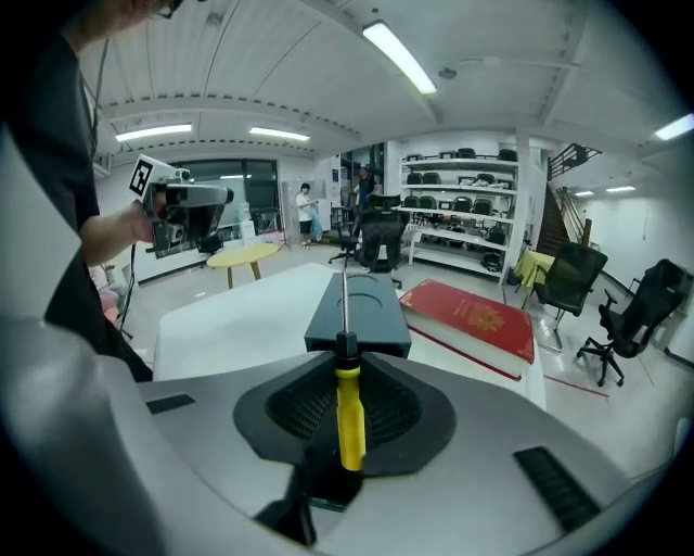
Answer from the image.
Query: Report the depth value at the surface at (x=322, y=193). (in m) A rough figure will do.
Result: 5.4
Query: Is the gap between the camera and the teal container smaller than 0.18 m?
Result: No
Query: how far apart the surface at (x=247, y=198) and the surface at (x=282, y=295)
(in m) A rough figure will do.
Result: 5.3
